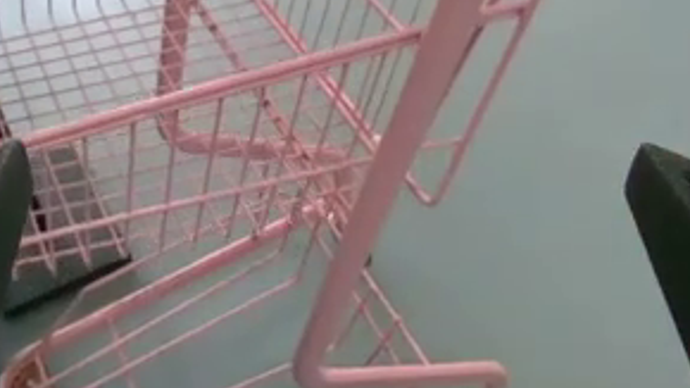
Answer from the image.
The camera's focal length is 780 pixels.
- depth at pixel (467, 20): 46.6 cm
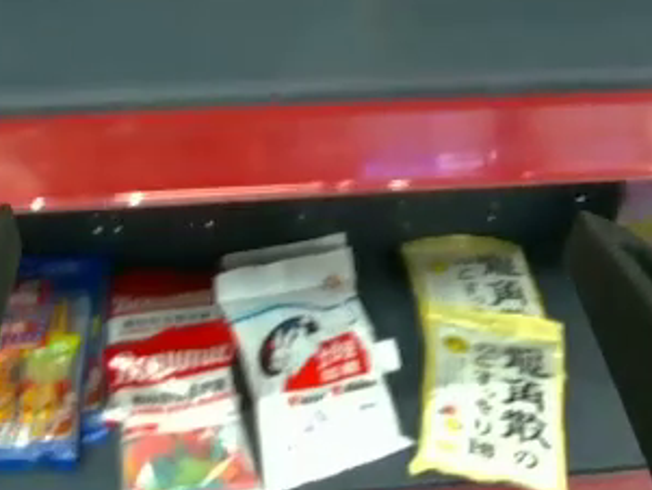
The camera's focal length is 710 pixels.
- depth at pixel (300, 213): 77.9 cm
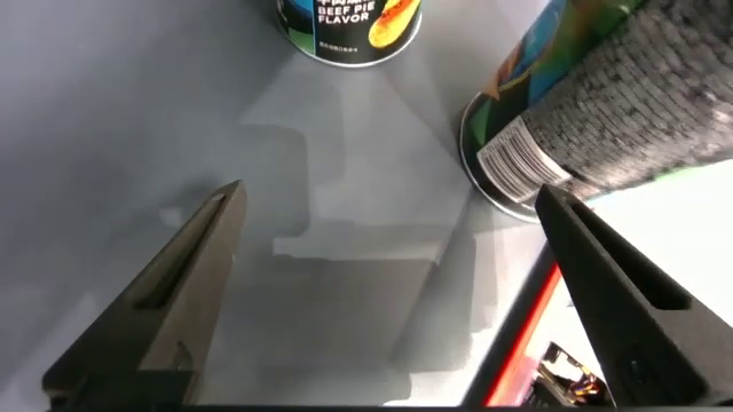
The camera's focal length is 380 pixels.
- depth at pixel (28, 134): 15.3 cm
